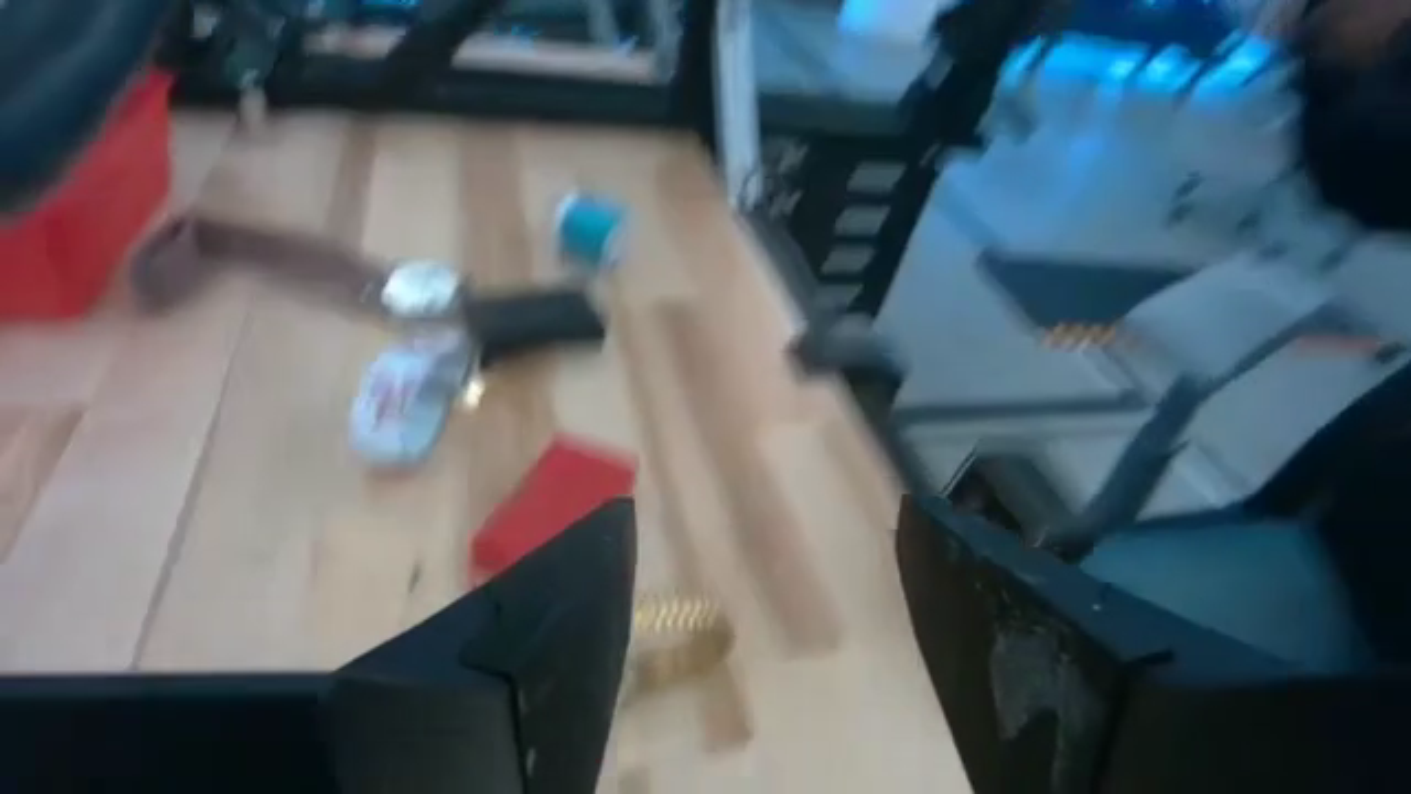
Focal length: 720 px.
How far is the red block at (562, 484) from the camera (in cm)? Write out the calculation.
Real size ≈ 6.0 cm
Endpoints: (475, 536), (614, 454)
Size in the image = √((614 - 475)² + (536 - 454)²) = 161 px
Distance from the camera = focal length × real size / size in the image = 720 × 6.0 / 161 = 26.8 cm
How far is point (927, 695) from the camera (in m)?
0.24
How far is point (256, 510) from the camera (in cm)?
25.0
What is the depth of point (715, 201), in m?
0.49
